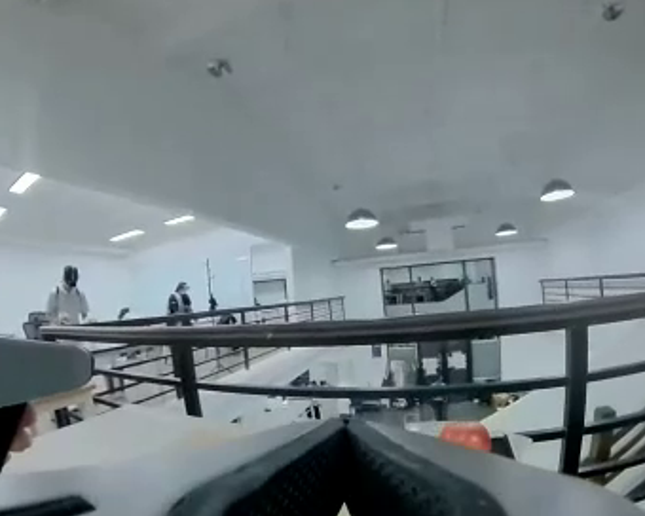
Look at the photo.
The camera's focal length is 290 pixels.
Prompt: How far back from the lens is the point at (145,262)?
A) 3.7 m B) 18.8 m C) 10.9 m D) 6.4 m
Response: D) 6.4 m

Prompt: What depth would a depth sensor at the camera report for the point at (384,270)?
A) 4.3 m B) 7.1 m
Response: B) 7.1 m

Prompt: How far is the point at (357,264) from where the picture was taken?
A) 34.4 m B) 7.4 m C) 15.9 m D) 3.4 m
Response: B) 7.4 m

Prompt: distance camera the point at (300,175)
A) 10.5 m B) 4.9 m C) 3.3 m D) 7.2 m
Response: B) 4.9 m

